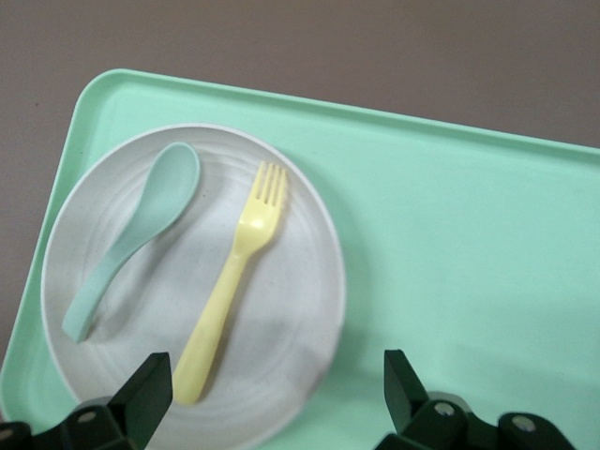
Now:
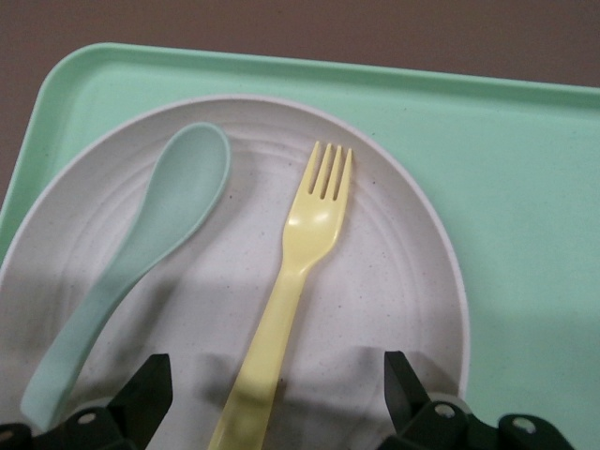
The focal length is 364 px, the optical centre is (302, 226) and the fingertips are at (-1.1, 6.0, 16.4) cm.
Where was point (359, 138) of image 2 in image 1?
[288, 165]
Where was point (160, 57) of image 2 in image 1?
[161, 82]
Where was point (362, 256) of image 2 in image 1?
[291, 248]
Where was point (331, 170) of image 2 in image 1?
[272, 183]
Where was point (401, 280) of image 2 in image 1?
[315, 269]
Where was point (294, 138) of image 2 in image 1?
[249, 155]
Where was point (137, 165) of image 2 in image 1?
[139, 168]
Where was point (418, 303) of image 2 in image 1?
[324, 286]
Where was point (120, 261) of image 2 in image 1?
[125, 236]
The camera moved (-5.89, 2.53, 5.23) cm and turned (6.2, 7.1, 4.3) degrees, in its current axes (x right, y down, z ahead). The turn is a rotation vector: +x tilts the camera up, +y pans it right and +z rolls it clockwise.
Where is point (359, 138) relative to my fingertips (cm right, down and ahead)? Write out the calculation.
Same point in image 1: (288, 165)
Lens distortion: small
Corrected for the turn = (288, 165) rotated by (-6.2, -7.1, -4.3) degrees = (240, 207)
Parallax in x = 240 - 359 = -119 px
Pixels from centre = 240 - 302 = -62 px
Depth = (focal length · move right - pixels from centre · move ahead) / parallax = (364 · (-5.89) - (-62) · 5.23) / (-119) = (-2143.96 - (-324.26)) / (-119) = -1819.7 / (-119) = 15.3 cm
Right of the camera = (x - centre x) · depth / focal length = (359 - 302) · 15.3 / 364 = 2.4 cm
Down from the camera = (y - centre y) · depth / focal length = (138 - 226) · 15.3 / 364 = -3.7 cm
From the fingertips = (right, down, depth) - fingertips = (2.4, -3.7, 15.3) - (-1.1, 6.0, 16.4) = (3.5, -9.7, -1.1) cm
If I closed now, would that point be between the fingertips? no
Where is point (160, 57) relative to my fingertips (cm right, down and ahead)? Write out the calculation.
Same point in image 1: (161, 82)
Lens distortion: small
Corrected for the turn = (161, 82) rotated by (-6.2, -7.1, -4.3) degrees = (103, 132)
Parallax in y = 132 - 57 = 75 px
Pixels from centre = 132 - 226 = -94 px
Depth = (focal length · move down - pixels from centre · move ahead) / parallax = (364 · 2.53 - (-94) · 5.23) / 75 = (920.92 - (-491.62)) / 75 = 1412.54 / 75 = 18.8 cm
Right of the camera = (x - centre x) · depth / focal length = (160 - 302) · 18.8 / 364 = -7.3 cm
Down from the camera = (y - centre y) · depth / focal length = (57 - 226) · 18.8 / 364 = -8.7 cm
From the fingertips = (right, down, depth) - fingertips = (-7.3, -8.7, 18.8) - (-1.1, 6.0, 16.4) = (-6.2, -14.7, 2.4) cm
If I closed now, would that point be between the fingertips? no
